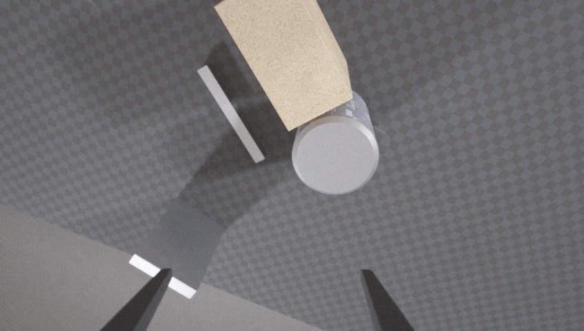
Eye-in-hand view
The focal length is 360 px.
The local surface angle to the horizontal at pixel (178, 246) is 90°.
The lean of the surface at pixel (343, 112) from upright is 0°.
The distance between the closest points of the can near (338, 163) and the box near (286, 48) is 0.012 metres.
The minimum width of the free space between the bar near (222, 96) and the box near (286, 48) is 0.076 metres.
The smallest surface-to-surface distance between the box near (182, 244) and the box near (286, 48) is 0.219 metres.
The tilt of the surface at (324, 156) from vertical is 90°.
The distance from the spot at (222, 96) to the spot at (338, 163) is 0.160 metres.
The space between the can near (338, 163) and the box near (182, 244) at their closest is 0.175 metres.
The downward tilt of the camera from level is 63°.
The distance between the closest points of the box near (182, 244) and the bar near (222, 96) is 0.115 metres.
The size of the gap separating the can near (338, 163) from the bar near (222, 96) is 0.054 metres.
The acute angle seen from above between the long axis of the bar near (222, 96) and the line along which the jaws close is 61°.
